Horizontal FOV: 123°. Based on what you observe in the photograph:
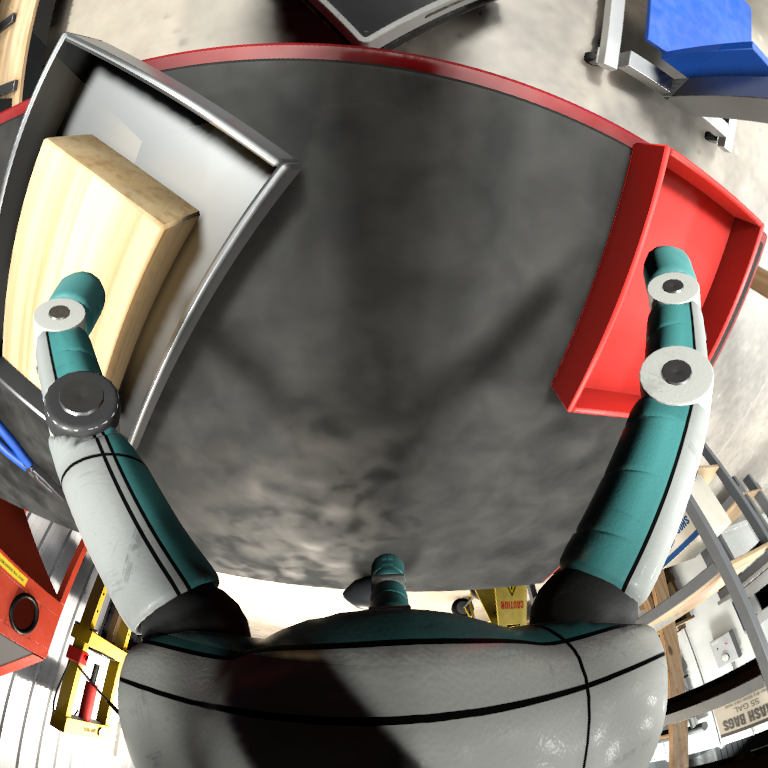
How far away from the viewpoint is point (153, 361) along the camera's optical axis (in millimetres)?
193

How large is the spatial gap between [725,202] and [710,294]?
0.07 metres

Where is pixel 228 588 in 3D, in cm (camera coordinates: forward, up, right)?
(249.4, -172.9, -131.5)

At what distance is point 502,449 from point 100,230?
0.28m

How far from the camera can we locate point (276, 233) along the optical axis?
0.16m

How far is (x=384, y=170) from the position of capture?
0.14m

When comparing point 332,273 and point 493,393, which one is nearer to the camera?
point 332,273

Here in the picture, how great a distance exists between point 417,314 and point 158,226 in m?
0.13

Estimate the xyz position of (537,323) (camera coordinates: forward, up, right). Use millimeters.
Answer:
(192, 35, 89)

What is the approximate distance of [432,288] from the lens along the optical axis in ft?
0.59

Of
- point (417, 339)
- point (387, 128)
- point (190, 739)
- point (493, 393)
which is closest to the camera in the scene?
point (190, 739)

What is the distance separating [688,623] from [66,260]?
523.4 centimetres

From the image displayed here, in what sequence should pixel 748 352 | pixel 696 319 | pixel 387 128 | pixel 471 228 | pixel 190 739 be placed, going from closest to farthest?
1. pixel 190 739
2. pixel 696 319
3. pixel 387 128
4. pixel 471 228
5. pixel 748 352

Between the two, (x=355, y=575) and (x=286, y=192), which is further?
(x=355, y=575)

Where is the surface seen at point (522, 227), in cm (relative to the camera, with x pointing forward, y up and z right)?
(16.1, 7.9, 7.0)

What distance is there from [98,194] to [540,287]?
222 millimetres

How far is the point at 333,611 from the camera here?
273.7 centimetres

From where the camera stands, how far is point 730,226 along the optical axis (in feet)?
0.47

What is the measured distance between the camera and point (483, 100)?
0.12 meters

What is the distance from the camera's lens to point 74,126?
10.5cm

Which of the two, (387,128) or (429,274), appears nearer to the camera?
(387,128)

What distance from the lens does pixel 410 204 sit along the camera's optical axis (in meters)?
0.15

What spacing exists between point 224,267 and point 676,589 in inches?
197.80
